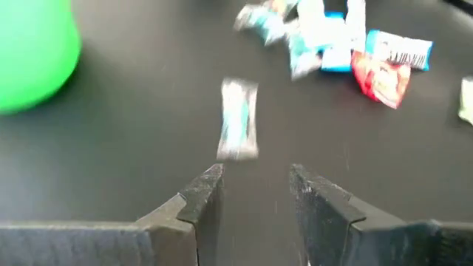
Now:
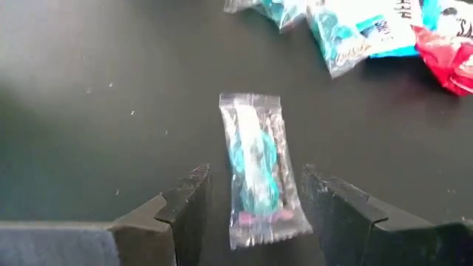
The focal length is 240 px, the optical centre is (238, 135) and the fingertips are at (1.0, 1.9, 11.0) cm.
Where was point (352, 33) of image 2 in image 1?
[311, 52]
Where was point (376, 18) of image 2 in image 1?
[331, 43]
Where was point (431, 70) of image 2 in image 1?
[358, 82]
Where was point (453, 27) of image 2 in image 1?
[385, 54]
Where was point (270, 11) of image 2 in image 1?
[262, 33]
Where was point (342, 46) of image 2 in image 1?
[302, 59]
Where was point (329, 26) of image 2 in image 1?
[297, 45]
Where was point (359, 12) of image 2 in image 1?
[320, 38]
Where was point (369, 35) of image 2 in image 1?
[324, 54]
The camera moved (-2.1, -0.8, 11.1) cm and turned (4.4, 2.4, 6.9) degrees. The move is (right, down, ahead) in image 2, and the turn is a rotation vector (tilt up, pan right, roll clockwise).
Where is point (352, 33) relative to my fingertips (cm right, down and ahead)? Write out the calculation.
Same point in image 1: (311, 52)
Lens distortion: small
Without the rotation = (311, 52) rotated by (-4.4, -2.4, -6.9) degrees = (290, 66)
Shift in x = 290 - 352 = -62 px
Pixels from centre = 290 - 238 = 52 px
Depth = (focal length · move right - pixels from centre · move ahead) / shift = (240 · (-2.1) - 52 · 11.1) / (-62) = (-504 - 577.2) / (-62) = -1081.2 / (-62) = 17.4 cm
Right of the camera = (x - centre x) · depth / focal length = (352 - 238) · 17.4 / 240 = 8.3 cm
Down from the camera = (y - centre y) · depth / focal length = (33 - 135) · 17.4 / 240 = -7.4 cm
From the fingertips = (right, down, depth) - fingertips = (8.3, -7.4, 17.4) - (1.0, 1.9, 11.0) = (7.3, -9.3, 6.4) cm
Between the fingers? no
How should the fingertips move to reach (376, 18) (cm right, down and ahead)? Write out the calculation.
Same point in image 1: (331, 43)
Lens distortion: small
Without the rotation = (331, 43) rotated by (-4.4, -2.4, -6.9) degrees = (307, 55)
Shift in x = 307 - 376 = -69 px
Pixels from centre = 307 - 238 = 69 px
Depth = (focal length · move right - pixels from centre · move ahead) / shift = (240 · (-2.1) - 69 · 11.1) / (-69) = (-504 - 765.9) / (-69) = -1269.9 / (-69) = 18.4 cm
Right of the camera ≈ 10.8 cm
Down from the camera ≈ -9.1 cm
From the fingertips = (right, down, depth) - fingertips = (10.8, -9.1, 18.4) - (1.0, 1.9, 11.0) = (9.8, -11.0, 7.4) cm
Between the fingers? no
